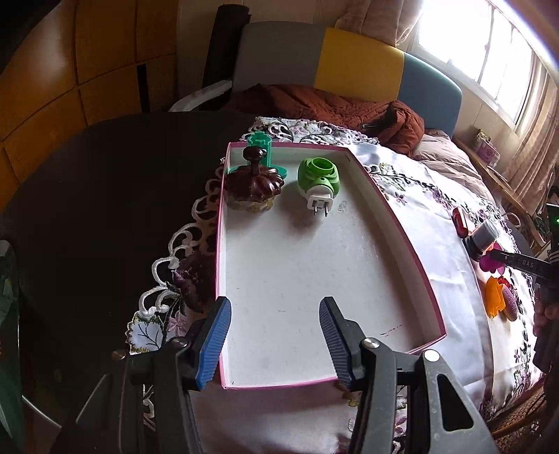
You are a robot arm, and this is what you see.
> Determine the distance from the pink-rimmed white tray at (402, 231) to the brown lidded pot at (253, 183). Report lengths in mm. Reply in plain English.
It's about 167 mm.
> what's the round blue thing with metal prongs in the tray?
the round thing with metal prongs is actually green, not blue.
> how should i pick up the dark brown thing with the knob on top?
grip it gently around its wide body rather than by the knob, in case the top comes off.
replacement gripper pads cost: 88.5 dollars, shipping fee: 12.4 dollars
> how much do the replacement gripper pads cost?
the replacement gripper pads cost 88.5 dollars.
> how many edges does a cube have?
twelve edges
> Along the viewing direction, how far away is the brown lidded pot at (253, 183), in mm? Reply in plain English.
Around 216 mm.
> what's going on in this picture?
a gripper with blue-tipped fingers is reaching over a shallow tray holding a few objects on a bed, with more small items lying off to the right.
> Depth to the pink-rimmed white tray at (402, 231), please. Report lengths in mm. Reply in plain English.
Approximately 204 mm.
